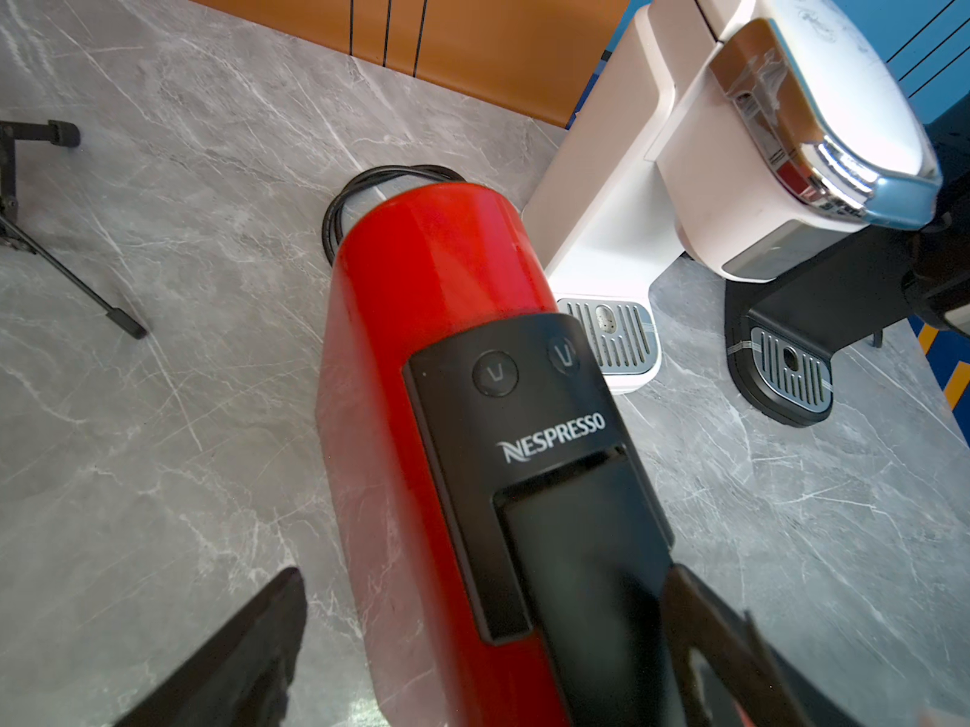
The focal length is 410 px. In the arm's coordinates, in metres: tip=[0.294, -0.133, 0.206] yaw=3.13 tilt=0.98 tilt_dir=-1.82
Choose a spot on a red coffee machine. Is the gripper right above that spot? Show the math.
Red coffee machine: pixel (420, 283)
Spot straight below the gripper: (482, 587)
Offset right in the picture ≈ -0.021 m
Offset up in the picture ≈ 0.080 m
Picture right, in the arm's axes = (cos(yaw), sin(yaw)) = (cos(3.13), sin(3.13)) = (-1.000, 0.012)
Picture up, in the arm's axes = (-sin(yaw), cos(yaw)) = (-0.012, -1.000)
Move = offset right × picture right + offset up × picture up = -0.021 × (-1.000, 0.012) + 0.080 × (-0.012, -1.000) = (0.020, -0.080) m
New position = tip + move = (0.294, -0.133) + (0.020, -0.080) = (0.314, -0.213) m
Distance to move = √(0.020² + (-0.080)²) = 0.082 m
Lined up (within 0.02 m)? 0.082 ≥ 0.02, so no
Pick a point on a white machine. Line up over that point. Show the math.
White machine: pixel (641, 188)
Spot straight below the gripper: (482, 587)
Offset right in the picture ≈ 0.131 m
Offset up in the picture ≈ 0.226 m
Picture right, in the arm's axes = (cos(yaw), sin(yaw)) = (cos(3.13), sin(3.13)) = (-1.000, 0.012)
Picture up, in the arm's axes = (-sin(yaw), cos(yaw)) = (-0.012, -1.000)
Move = offset right × picture right + offset up × picture up = 0.131 × (-1.000, 0.012) + 0.226 × (-0.012, -1.000) = (-0.134, -0.224) m
New position = tip + move = (0.294, -0.133) + (-0.134, -0.224) = (0.160, -0.357) m
Distance to move = √((-0.134)² + (-0.224)²) = 0.261 m
Lined up before the move (within 0.02 m)? 0.261 ≥ 0.02, so no
